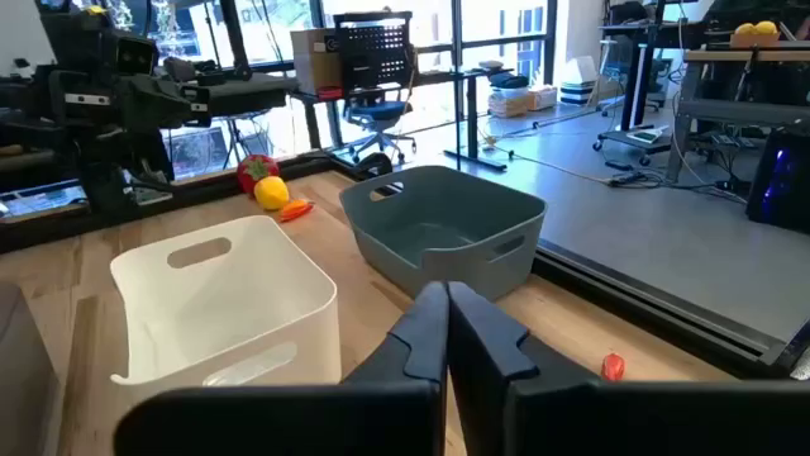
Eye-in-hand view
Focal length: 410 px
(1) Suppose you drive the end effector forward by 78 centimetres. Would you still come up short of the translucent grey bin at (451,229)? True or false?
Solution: false
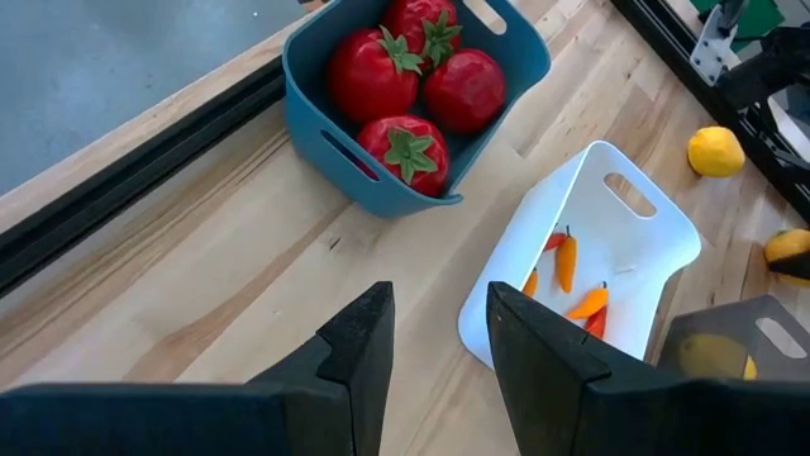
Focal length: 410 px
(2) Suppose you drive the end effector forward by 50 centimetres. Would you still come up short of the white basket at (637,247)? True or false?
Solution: false
